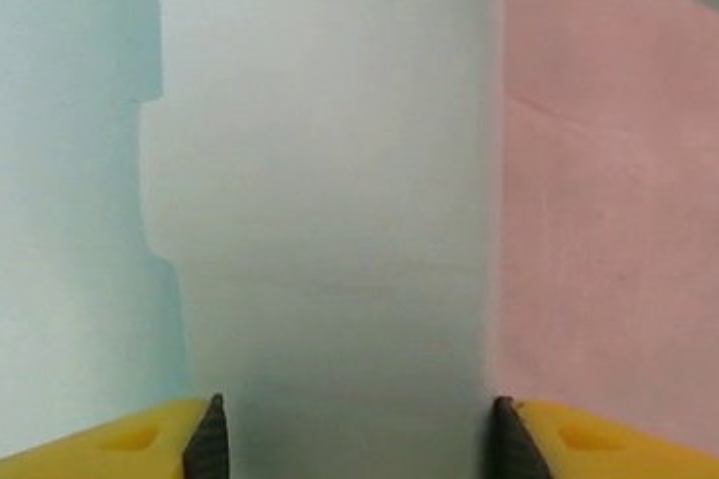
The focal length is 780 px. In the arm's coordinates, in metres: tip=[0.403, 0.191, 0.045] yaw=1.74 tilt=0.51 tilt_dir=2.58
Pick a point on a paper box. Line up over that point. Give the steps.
Paper box: pixel (329, 247)
Spot straight below the gripper: (351, 430)
Gap right in the image ≈ -0.002 m
Gap up in the image ≈ 0.023 m
Image right, in the arm's axes = (cos(yaw), sin(yaw)) = (cos(1.74), sin(1.74)) = (-0.168, 0.986)
Image up, in the arm's axes = (-sin(yaw), cos(yaw)) = (-0.986, -0.168)
Move = gap right * image right + gap up * image up = -0.002 * (-0.168, 0.986) + 0.023 * (-0.986, -0.168) = (-0.022, -0.006) m
New position = tip + move = (0.403, 0.191) + (-0.022, -0.006) = (0.381, 0.185) m
Distance to move = sqrt((-0.022)^2 + (-0.006)^2) = 0.023 m
Already lined up (within 0.02 m)? 0.023 >= 0.02, so no
